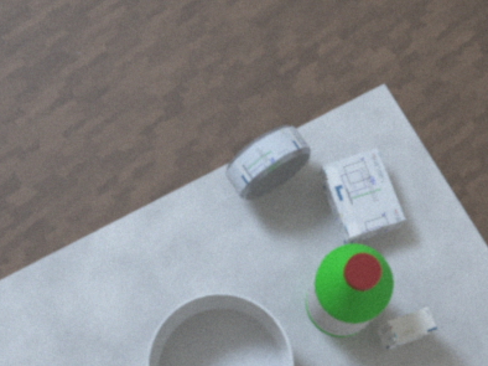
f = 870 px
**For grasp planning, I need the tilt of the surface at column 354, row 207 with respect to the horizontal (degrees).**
0 deg

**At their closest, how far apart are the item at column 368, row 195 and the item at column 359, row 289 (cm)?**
2.5 centimetres

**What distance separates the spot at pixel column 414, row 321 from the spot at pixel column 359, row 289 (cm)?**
12.1 centimetres

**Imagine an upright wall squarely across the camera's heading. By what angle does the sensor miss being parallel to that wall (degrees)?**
73 deg

